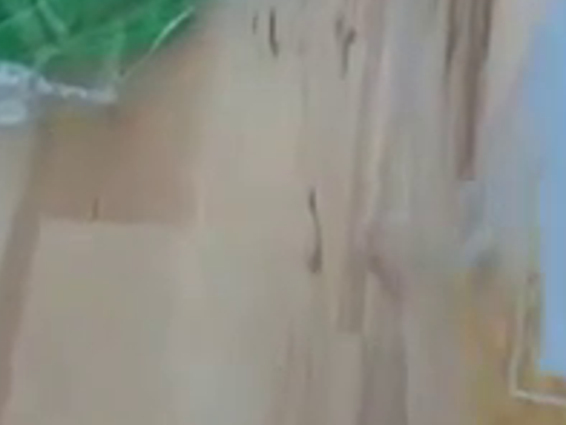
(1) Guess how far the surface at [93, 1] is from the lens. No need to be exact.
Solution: 29 cm
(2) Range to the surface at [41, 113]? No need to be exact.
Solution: 30 cm
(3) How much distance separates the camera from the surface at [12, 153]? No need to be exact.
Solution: 30 cm
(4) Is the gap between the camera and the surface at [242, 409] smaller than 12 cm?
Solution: no
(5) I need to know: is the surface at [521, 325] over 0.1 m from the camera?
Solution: yes
